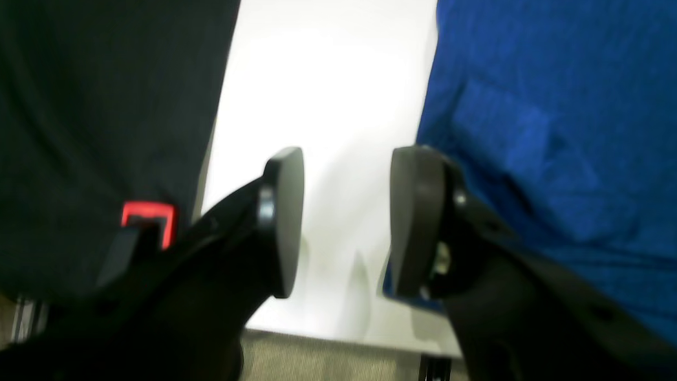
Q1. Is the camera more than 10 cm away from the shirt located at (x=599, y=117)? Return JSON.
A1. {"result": true}

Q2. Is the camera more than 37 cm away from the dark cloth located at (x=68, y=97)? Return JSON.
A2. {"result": false}

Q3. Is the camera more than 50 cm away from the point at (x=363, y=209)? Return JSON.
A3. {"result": false}

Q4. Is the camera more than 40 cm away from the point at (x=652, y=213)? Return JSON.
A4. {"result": false}

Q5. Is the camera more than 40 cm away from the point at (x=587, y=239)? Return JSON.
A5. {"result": false}

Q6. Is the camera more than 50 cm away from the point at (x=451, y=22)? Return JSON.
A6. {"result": false}

